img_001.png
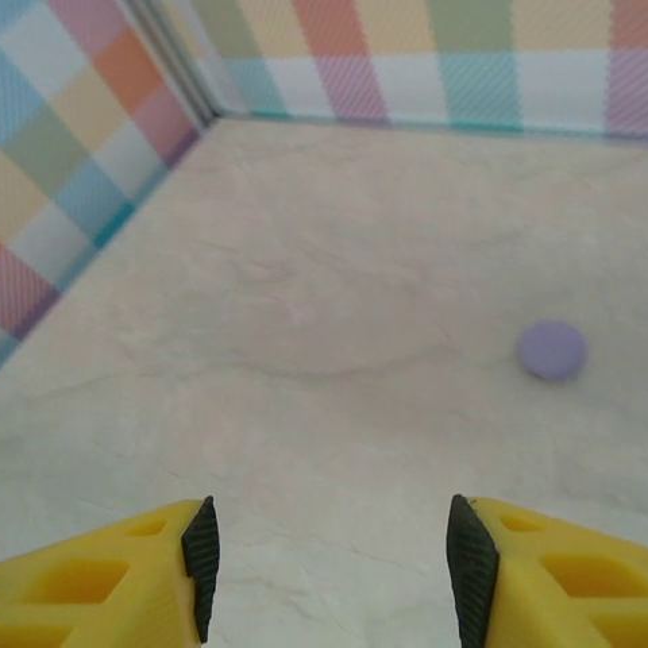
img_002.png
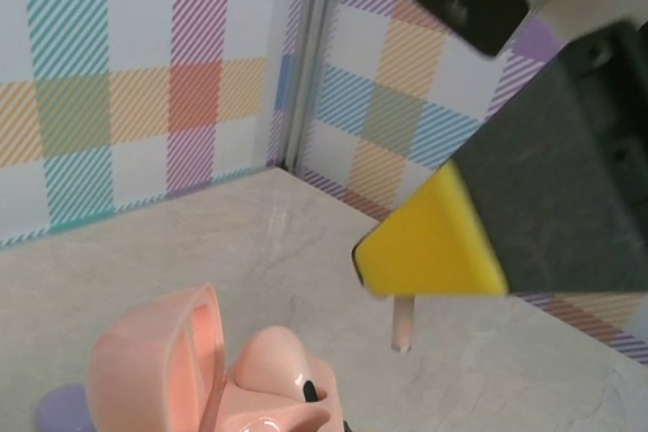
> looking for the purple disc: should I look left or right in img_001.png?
Right
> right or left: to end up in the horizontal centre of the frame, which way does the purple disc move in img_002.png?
Right
